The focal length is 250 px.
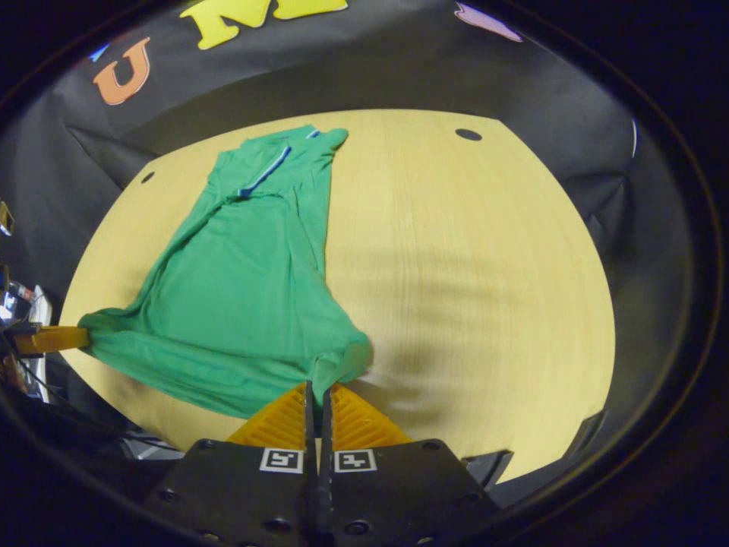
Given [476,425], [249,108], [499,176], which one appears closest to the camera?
[476,425]

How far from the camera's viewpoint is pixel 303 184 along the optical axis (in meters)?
0.319

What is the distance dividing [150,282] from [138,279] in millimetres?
64

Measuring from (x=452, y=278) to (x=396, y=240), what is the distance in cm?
7.6

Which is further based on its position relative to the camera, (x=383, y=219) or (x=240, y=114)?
(x=240, y=114)

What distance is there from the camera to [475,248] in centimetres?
25.5

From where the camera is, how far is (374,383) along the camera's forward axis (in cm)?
19.3

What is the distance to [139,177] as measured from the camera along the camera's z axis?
0.479 meters

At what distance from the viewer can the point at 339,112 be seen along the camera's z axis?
1.542 ft

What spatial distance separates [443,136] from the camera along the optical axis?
1.244 feet

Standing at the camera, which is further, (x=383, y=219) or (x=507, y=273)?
(x=383, y=219)

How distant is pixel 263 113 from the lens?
45.7 centimetres

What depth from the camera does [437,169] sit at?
325 millimetres

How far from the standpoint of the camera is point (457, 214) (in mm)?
279

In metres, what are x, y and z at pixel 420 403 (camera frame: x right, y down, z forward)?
(0.054, 0.127, 0.181)

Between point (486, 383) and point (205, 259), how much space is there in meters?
0.353

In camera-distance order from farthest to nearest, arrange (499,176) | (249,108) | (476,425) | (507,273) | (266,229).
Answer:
(249,108) → (499,176) → (266,229) → (507,273) → (476,425)

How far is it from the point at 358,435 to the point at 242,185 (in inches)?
14.96

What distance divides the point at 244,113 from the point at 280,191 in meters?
0.405

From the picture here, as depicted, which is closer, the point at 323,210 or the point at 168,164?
the point at 323,210

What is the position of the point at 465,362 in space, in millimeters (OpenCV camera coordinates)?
(96, 89, 196)

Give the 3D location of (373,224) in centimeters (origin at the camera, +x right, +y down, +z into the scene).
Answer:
(1.2, -6.4, 27.9)

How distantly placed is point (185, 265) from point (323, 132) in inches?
15.29
